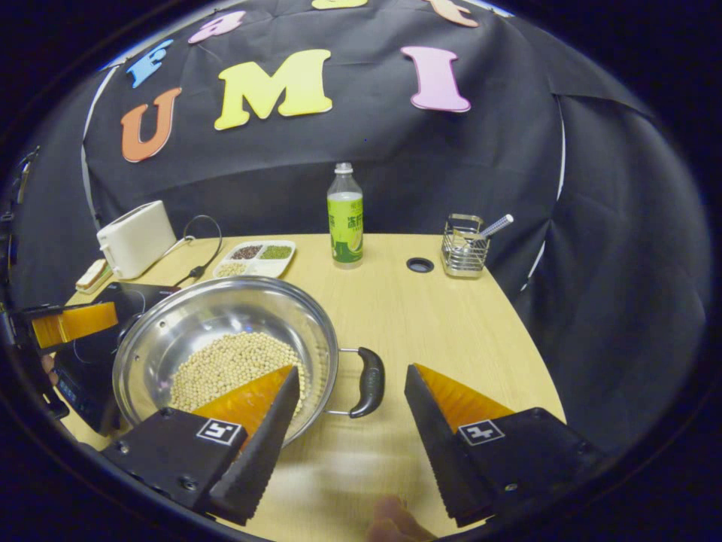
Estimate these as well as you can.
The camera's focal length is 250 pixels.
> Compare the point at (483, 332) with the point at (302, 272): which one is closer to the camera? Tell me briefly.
The point at (483, 332) is nearer the lens.
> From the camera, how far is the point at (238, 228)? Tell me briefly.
The point at (238, 228) sits about 715 millimeters away.
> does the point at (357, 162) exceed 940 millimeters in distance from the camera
no
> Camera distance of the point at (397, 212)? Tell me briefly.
Close to 691 millimeters.
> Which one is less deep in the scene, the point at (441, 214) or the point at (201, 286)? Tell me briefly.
The closer one is the point at (201, 286).
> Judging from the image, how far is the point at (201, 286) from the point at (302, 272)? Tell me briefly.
approx 206 millimeters
